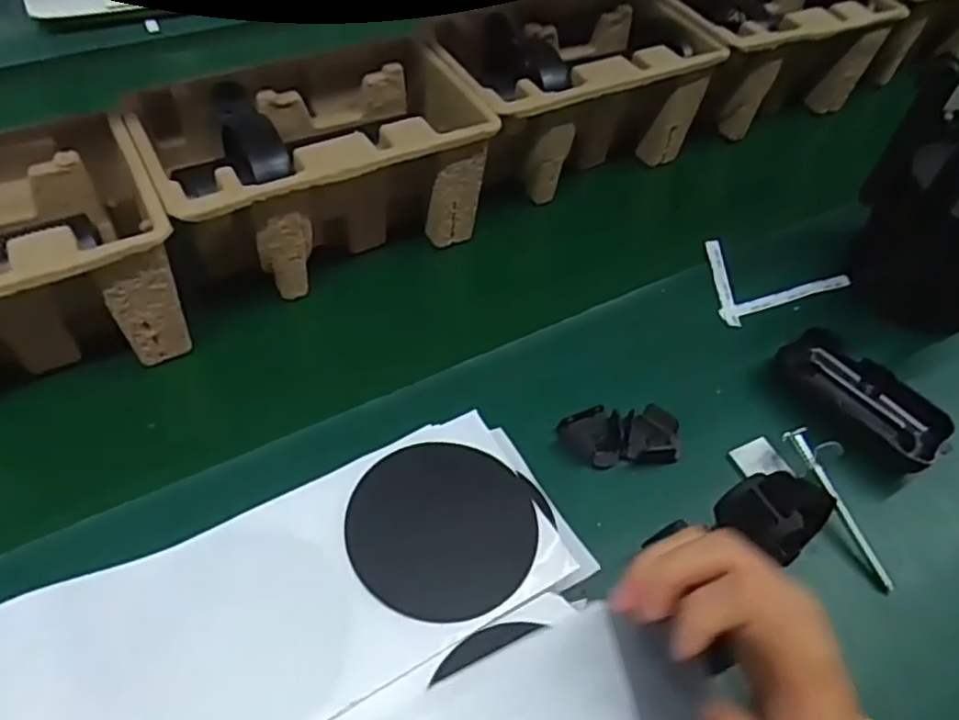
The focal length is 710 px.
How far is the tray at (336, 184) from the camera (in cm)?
51.6
